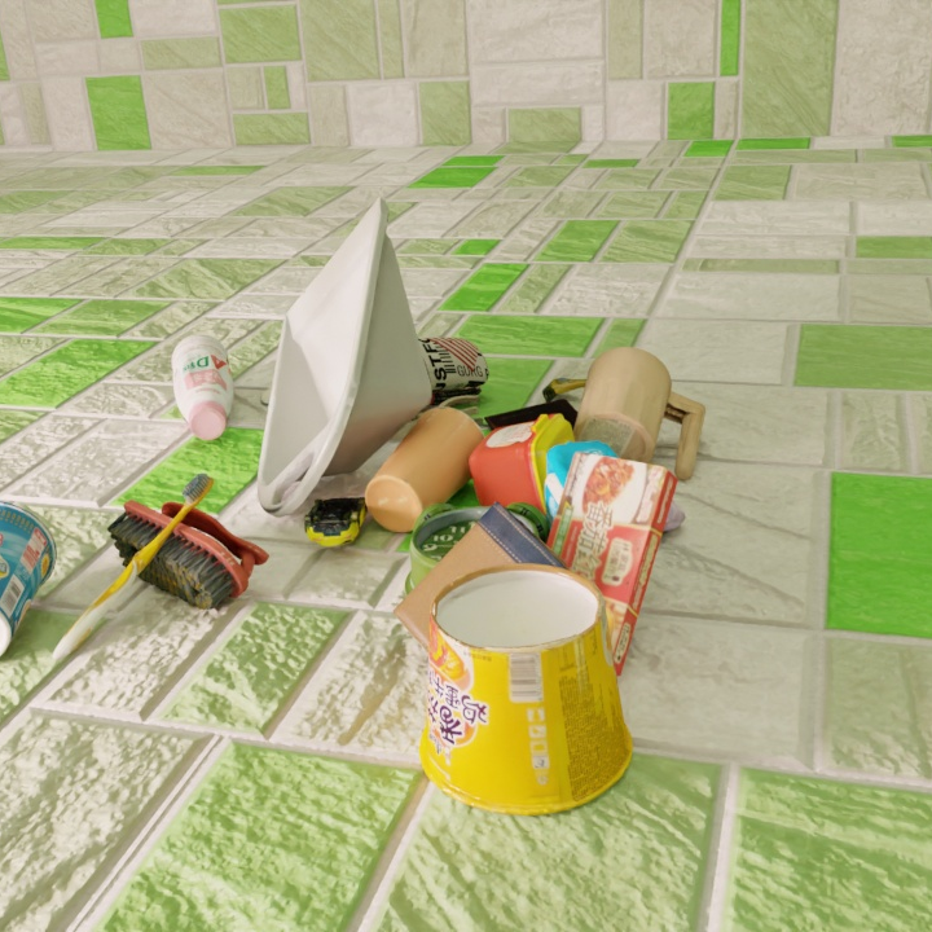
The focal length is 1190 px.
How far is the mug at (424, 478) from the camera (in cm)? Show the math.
Edges: (469, 415), (382, 527)
Actual size across the view ≈ 13.0 cm
Apparent size = sqrt((469 - 382)^2 + (527 - 415)^2) = 142 px
Distance from the camera = focal length * actual size / apparent size = 1190 * 13.0 / 142 = 108.9 cm
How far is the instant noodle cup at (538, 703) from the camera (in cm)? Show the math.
Edges: (525, 564), (525, 815)
Actual size across the view ≈ 15.9 cm
Apparent size = 815 - 564 = 251 px
Distance from the camera = focal length * actual size / apparent size = 1190 * 15.9 / 251 = 75.4 cm
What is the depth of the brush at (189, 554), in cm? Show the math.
Edges: (124, 507), (247, 588)
Actual size across the view ≈ 12.3 cm
Apparent size = sqrt((247 - 124)^2 + (588 - 507)^2) = 147 px
Distance from the camera = focal length * actual size / apparent size = 1190 * 12.3 / 147 = 99.6 cm
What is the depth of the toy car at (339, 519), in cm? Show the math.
Edges: (304, 521), (365, 521)
Actual size across the view ≈ 5.4 cm
Apparent size = 365 - 304 = 61 px
Distance from the camera = focal length * actual size / apparent size = 1190 * 5.4 / 61 = 105.3 cm
